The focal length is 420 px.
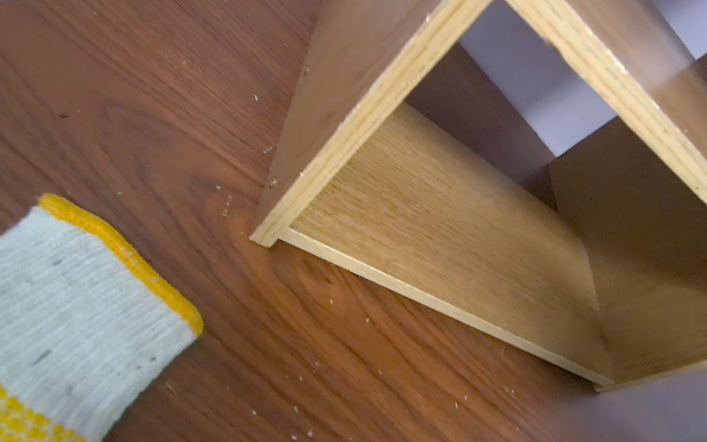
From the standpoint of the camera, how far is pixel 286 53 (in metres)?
0.308

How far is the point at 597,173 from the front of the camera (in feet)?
1.369

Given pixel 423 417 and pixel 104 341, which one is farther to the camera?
pixel 423 417

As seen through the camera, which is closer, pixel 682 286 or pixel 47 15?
pixel 47 15

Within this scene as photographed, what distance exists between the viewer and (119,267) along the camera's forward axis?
0.608 feet

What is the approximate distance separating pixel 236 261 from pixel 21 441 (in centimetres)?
9.8

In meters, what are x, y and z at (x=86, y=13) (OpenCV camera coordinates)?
(-0.139, -0.103, 0.240)

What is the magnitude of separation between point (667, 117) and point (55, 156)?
253 millimetres

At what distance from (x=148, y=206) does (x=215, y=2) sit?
155 mm

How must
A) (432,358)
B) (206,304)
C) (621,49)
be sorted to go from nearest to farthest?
(621,49) → (206,304) → (432,358)

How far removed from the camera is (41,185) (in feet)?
0.634

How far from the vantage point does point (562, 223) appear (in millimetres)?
396

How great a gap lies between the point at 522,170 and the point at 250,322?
1.100ft

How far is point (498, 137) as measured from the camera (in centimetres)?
43.7

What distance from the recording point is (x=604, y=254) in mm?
379

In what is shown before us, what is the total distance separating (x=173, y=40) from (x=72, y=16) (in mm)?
47

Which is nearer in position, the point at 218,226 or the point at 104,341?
the point at 104,341

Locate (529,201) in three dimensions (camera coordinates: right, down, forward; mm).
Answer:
(166, -17, 380)

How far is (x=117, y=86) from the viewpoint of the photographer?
0.230m

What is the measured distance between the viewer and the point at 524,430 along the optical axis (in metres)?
0.276

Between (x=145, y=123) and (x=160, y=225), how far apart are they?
0.054 meters

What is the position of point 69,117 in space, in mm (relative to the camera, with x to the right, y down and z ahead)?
(-128, -45, 212)

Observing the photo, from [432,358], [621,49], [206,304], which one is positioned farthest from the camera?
[432,358]
